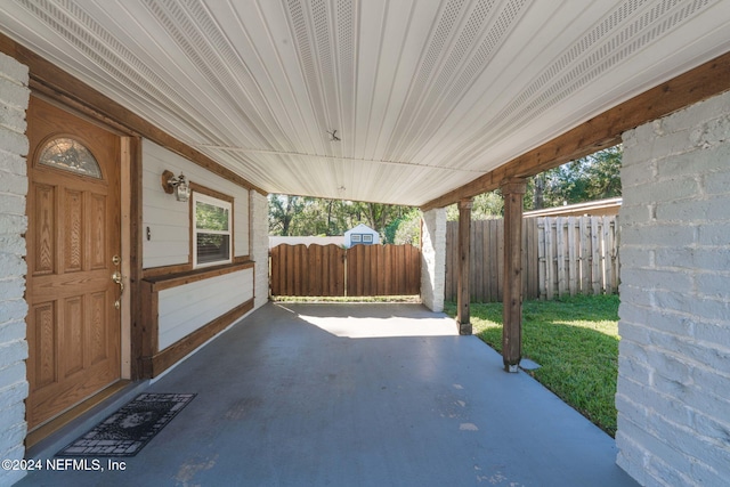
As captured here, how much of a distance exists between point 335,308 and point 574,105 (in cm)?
538

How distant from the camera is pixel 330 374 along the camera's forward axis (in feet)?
10.5

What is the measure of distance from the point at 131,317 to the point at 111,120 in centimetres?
169

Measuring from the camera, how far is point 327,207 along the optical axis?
85.8 ft

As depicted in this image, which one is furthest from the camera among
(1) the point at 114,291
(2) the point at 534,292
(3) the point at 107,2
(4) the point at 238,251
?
(2) the point at 534,292

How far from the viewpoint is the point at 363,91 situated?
6.63 ft

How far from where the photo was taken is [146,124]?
2.81m

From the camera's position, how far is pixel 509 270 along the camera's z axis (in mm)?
3389

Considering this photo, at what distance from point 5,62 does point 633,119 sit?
3.55 metres

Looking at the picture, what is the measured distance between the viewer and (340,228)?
2675cm

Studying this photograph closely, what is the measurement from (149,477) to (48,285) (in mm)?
1449

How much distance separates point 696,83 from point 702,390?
1.52 meters

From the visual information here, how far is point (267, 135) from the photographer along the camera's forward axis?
9.65 feet

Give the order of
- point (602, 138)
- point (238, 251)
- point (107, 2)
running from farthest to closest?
point (238, 251) > point (602, 138) > point (107, 2)

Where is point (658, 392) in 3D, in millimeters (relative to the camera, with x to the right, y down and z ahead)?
(1621, 825, 1685)

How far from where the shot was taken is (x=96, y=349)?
2516 mm

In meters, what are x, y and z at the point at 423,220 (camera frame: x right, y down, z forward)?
(1.31, -0.51, 6.81)

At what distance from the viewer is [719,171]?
1446mm

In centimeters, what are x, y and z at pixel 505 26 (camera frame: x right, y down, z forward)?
(64, -98, 138)

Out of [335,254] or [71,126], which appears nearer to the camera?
[71,126]

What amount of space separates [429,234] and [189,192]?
14.5 ft

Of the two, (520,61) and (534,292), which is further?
(534,292)
